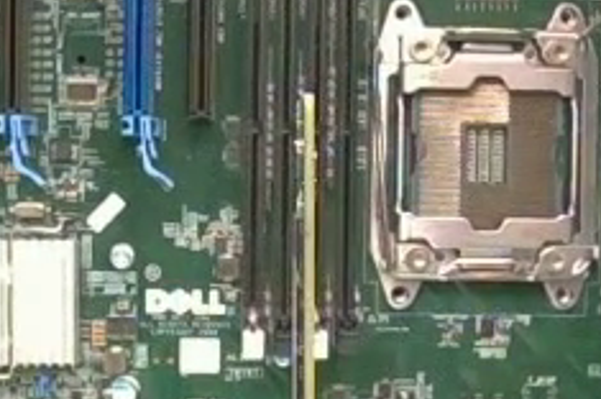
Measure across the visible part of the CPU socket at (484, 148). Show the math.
Physical size ~ 8.5 cm
Endpoints: (484, 29), (484, 282)
Size in pixels = 282 - 29 = 253 px
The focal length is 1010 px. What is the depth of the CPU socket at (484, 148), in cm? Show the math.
Depth = focal length * physical size / size in pixels = 1010 * 8.5 / 253 = 33.9 cm
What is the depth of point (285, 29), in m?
0.336
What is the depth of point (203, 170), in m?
0.338
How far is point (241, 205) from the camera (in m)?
0.338
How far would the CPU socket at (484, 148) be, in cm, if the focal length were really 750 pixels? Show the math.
Depth = focal length * physical size / size in pixels = 750 * 8.5 / 253 = 25.2 cm
